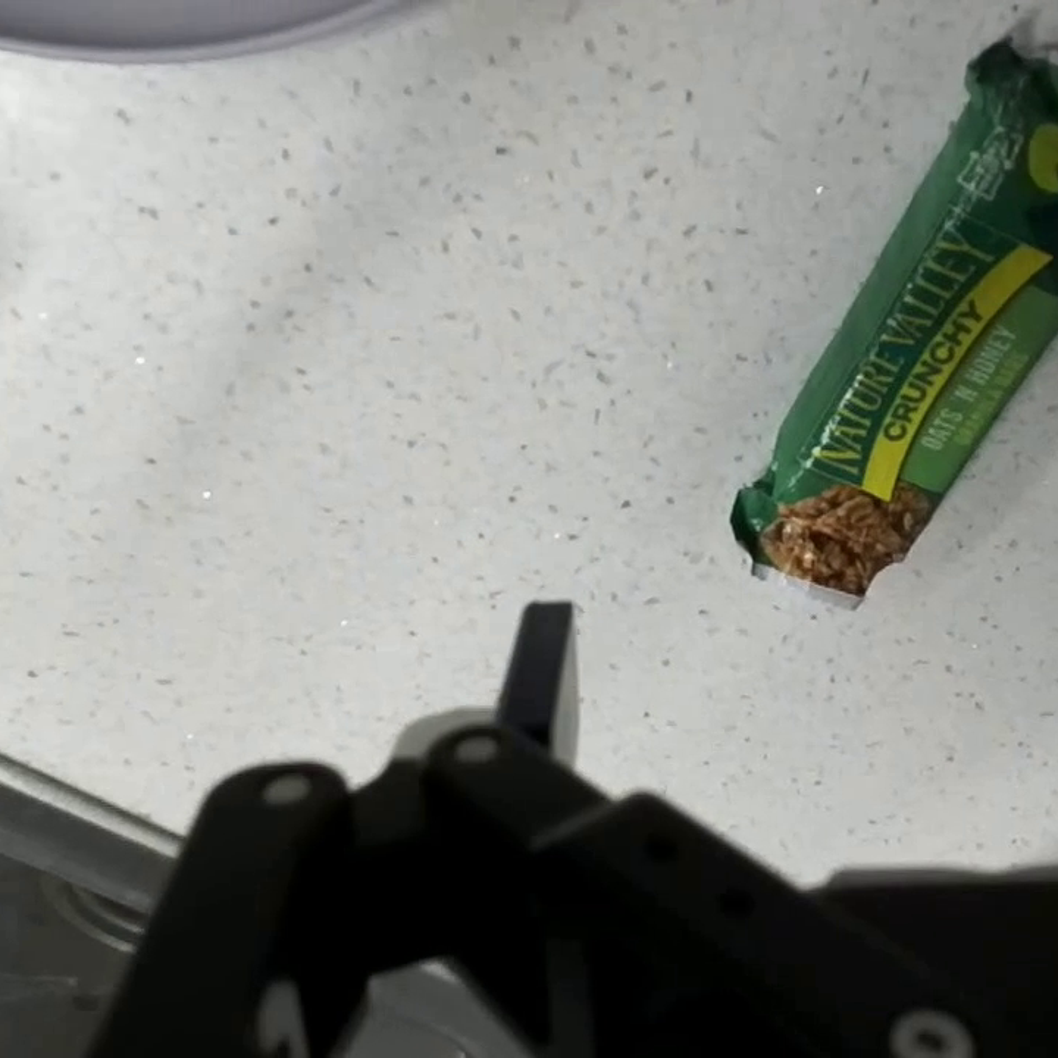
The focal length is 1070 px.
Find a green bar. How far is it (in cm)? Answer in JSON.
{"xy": [941, 331], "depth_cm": 23.0}
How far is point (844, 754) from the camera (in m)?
0.335
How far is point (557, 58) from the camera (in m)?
0.222
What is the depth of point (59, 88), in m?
0.224
